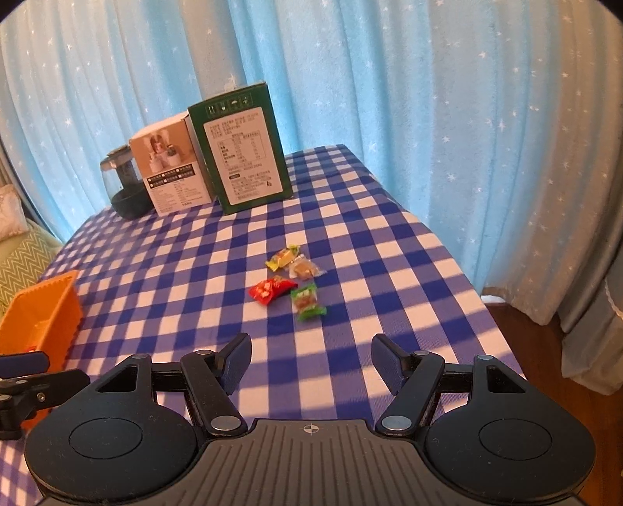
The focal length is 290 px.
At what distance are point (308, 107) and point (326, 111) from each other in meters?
0.047

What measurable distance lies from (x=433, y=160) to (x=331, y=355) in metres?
0.670

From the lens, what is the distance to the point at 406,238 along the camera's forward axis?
1.194ft

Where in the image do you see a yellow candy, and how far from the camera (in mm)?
[283, 257], 358 mm

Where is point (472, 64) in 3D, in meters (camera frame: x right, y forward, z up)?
(0.389, 0.490, 0.494)

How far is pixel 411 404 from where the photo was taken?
6.3 cm

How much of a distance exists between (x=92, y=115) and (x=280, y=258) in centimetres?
95.4

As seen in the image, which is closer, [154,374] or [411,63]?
[154,374]

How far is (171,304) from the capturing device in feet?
1.139

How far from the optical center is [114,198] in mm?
574

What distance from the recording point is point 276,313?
1.016ft

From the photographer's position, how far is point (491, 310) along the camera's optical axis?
43.61 inches

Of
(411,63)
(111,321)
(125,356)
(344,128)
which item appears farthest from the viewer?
(344,128)

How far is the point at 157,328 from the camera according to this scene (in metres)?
0.320

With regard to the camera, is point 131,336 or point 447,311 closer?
point 447,311

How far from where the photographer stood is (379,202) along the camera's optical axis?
1.410 ft

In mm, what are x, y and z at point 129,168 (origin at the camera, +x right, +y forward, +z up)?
(-419, 549, 234)

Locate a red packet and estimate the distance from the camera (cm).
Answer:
[271,290], 31.5 cm

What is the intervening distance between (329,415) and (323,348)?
68 mm

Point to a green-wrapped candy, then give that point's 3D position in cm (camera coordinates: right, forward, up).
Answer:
[308, 302], at (-0.3, 29.9, -3.4)
